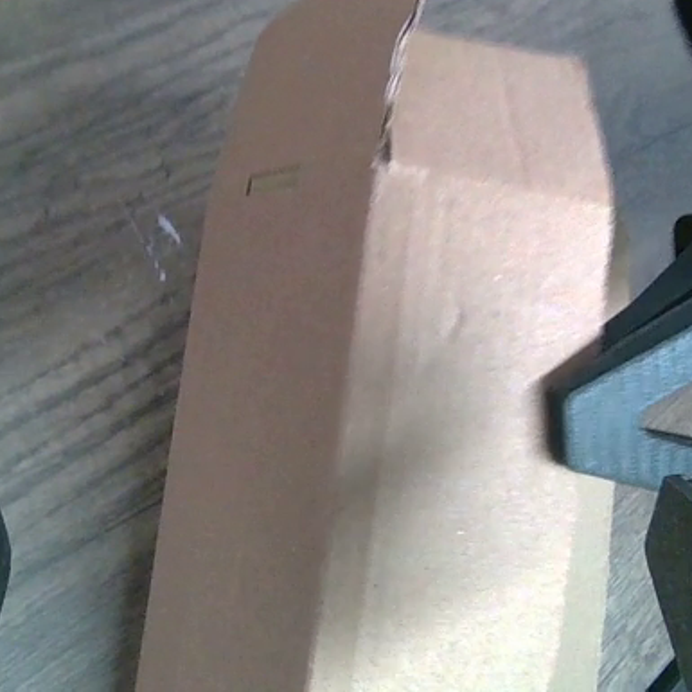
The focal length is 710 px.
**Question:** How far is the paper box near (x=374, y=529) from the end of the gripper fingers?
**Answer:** The gap is 2.6 centimetres.

